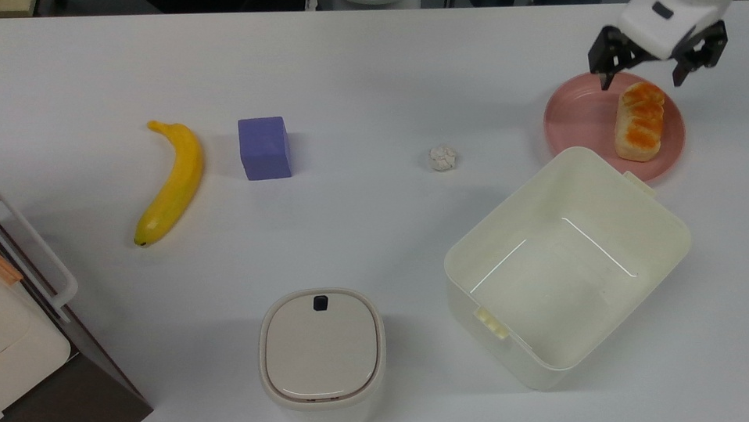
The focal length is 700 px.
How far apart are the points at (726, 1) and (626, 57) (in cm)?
15.2
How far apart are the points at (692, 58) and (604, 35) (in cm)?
11.8
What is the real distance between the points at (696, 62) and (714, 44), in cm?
4.3
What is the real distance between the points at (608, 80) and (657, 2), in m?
0.181
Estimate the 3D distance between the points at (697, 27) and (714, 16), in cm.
2.6
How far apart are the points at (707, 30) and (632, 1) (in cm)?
15.6
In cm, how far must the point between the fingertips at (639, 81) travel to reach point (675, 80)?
4.5
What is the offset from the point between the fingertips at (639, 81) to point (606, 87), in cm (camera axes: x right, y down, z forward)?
-4.5, 1.0, -0.9
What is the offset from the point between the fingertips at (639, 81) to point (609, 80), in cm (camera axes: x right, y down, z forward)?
-4.6, 0.6, -2.5
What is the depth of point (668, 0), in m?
0.699
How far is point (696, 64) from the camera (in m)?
0.845
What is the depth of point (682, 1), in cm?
68.4
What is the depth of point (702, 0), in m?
0.678
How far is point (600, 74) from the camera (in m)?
0.873
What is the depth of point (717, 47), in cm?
81.0
